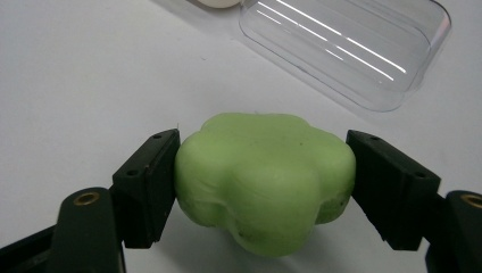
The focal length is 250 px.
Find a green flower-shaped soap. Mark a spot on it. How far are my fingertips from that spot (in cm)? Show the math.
Where the fingertips would meet: at (260, 150), depth ≈ 11.2 cm
Green flower-shaped soap: at (265, 167), depth ≈ 6.9 cm
Forward = object depth − fingertip depth = 6.9 − 11.2 = -4.3 cm
Right of the fingertips ≈ -0.2 cm
Down from the fingertips ≈ 0.2 cm
Total distance = √(forward² + right² + down²) = √((-4.3)² + (-0.2)² + 0.2²) = 4.3 cm
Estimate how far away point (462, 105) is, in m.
0.164
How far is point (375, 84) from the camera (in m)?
0.166
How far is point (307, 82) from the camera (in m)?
0.165
